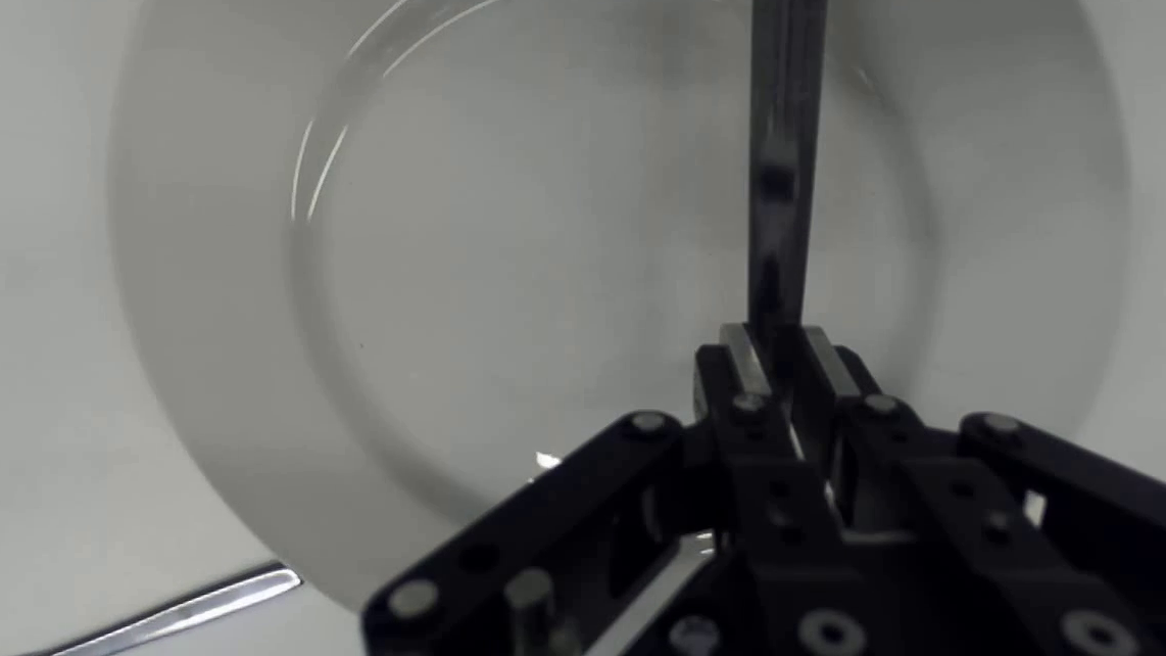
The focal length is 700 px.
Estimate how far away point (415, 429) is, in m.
0.217
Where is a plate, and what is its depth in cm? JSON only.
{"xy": [503, 227], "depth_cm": 19.4}
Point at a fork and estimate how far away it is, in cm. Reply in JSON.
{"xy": [785, 124], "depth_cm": 14.9}
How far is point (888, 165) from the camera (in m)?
0.181
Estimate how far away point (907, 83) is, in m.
0.172
